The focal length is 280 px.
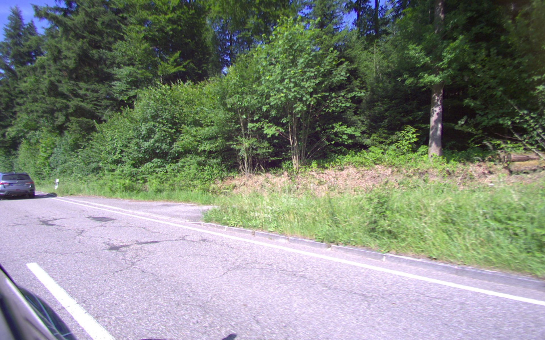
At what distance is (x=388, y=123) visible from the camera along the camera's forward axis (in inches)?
600

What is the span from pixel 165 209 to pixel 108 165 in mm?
12379

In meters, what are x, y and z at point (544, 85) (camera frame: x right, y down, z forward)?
(10.34, -3.06, 10.60)

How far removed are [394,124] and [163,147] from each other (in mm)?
13614

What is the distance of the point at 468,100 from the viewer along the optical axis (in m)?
11.4

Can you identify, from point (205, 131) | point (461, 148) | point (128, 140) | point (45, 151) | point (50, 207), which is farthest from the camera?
point (45, 151)

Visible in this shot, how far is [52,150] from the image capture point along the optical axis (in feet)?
110

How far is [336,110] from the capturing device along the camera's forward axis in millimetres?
14958

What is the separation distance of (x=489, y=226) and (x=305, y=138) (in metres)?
10.9

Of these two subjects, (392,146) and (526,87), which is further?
(392,146)

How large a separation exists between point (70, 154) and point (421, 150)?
3072cm

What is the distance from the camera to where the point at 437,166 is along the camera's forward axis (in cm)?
1163

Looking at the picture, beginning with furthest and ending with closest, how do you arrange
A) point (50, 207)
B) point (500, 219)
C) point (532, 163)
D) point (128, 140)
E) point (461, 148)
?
point (128, 140), point (461, 148), point (50, 207), point (532, 163), point (500, 219)

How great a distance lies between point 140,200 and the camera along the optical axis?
1579cm

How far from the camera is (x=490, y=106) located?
38.4 ft

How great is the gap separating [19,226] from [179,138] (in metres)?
11.2

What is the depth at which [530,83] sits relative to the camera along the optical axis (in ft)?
34.0

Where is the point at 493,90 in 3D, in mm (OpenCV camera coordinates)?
(8678, -2942, 10894)

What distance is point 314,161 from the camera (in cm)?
1470

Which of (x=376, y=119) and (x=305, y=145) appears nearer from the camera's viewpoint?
(x=305, y=145)

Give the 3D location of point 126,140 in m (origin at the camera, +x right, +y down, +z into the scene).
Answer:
(-10.27, -2.03, 20.53)

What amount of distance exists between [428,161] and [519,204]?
859cm

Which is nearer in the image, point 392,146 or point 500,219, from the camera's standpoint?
point 500,219
